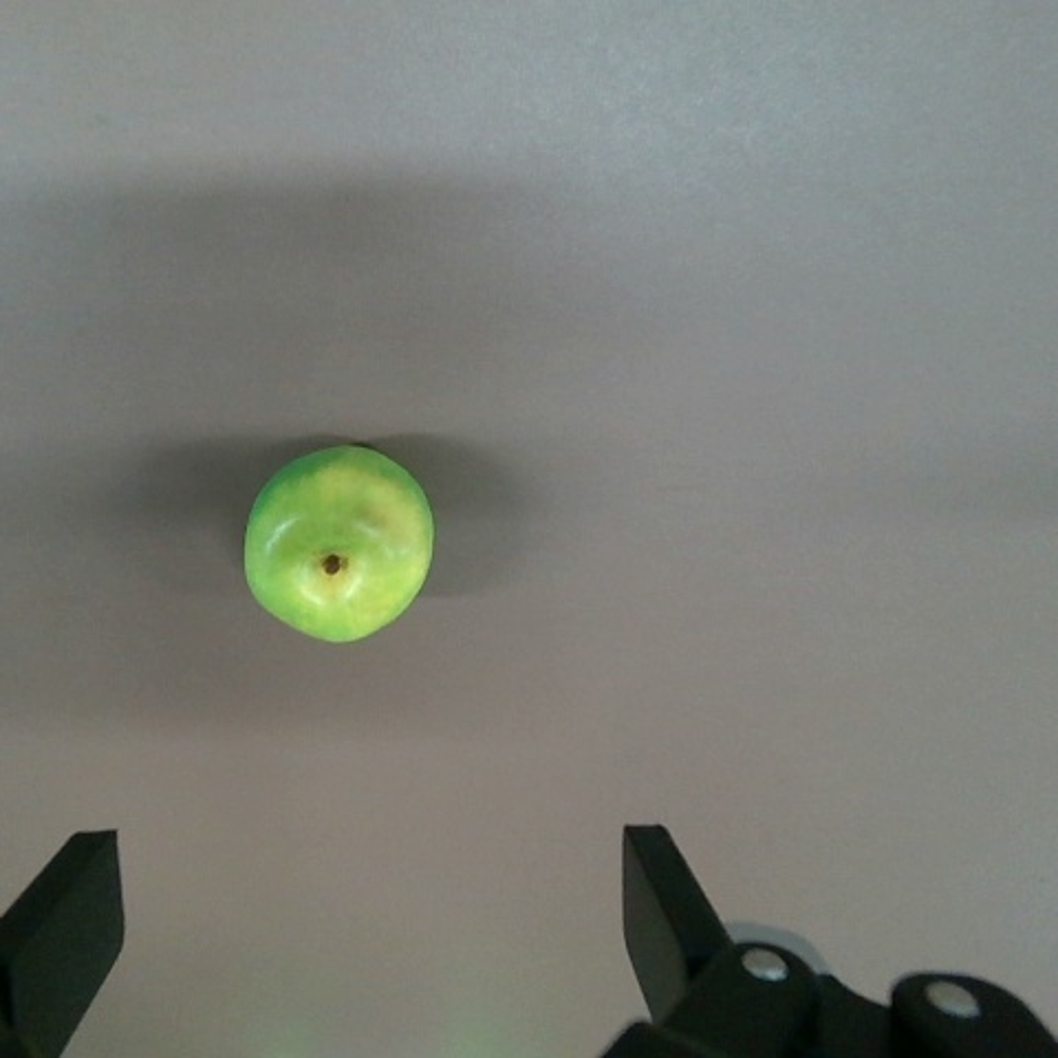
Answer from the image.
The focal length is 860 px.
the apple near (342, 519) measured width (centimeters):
7
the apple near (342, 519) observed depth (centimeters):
34
